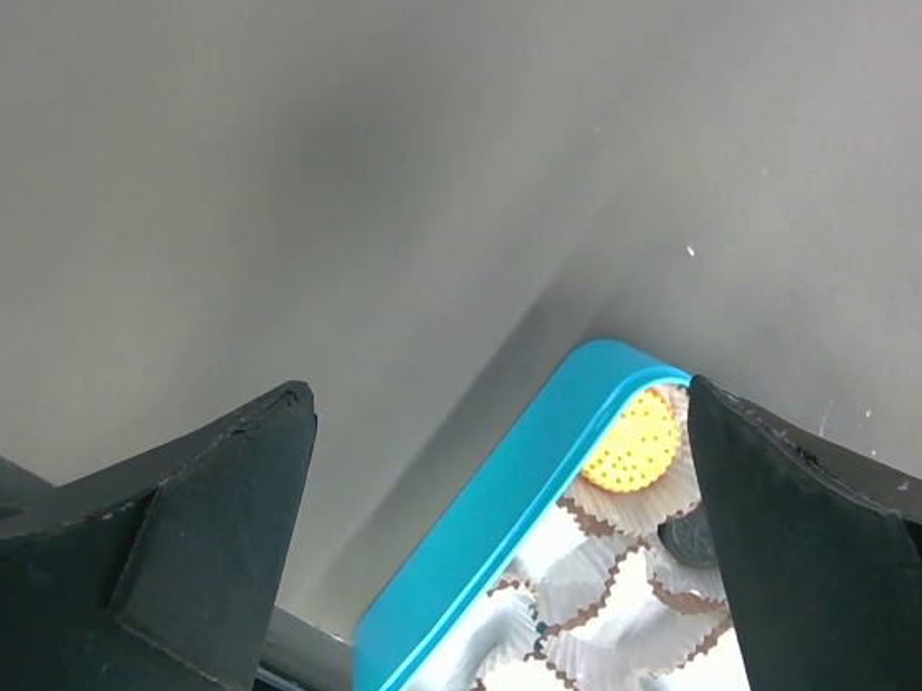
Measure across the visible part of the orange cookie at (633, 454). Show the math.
True size ≈ 4.4 cm
Endpoints: (606, 490), (670, 407)
Size in pixels = sqrt((670 - 606)^2 + (490 - 407)^2) = 105 px
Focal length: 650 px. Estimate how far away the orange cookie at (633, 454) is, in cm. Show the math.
Distance from the camera = focal length * true size / size in pixels = 650 * 4.4 / 105 = 27.2 cm
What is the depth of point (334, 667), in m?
0.28
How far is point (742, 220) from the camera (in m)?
0.29
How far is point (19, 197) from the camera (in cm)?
22.3
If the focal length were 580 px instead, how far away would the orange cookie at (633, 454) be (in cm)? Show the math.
Distance from the camera = focal length * true size / size in pixels = 580 * 4.4 / 105 = 24.3 cm
